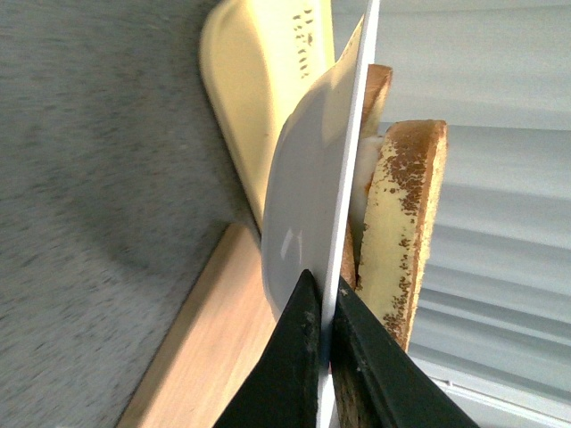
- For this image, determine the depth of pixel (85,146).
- approx. 15.2cm
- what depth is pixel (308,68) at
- approx. 38.3cm
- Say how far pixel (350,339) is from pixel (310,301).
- approx. 1.3cm
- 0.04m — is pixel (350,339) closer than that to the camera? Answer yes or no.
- no
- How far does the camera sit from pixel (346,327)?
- approx. 7.7cm
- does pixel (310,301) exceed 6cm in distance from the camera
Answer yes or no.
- yes
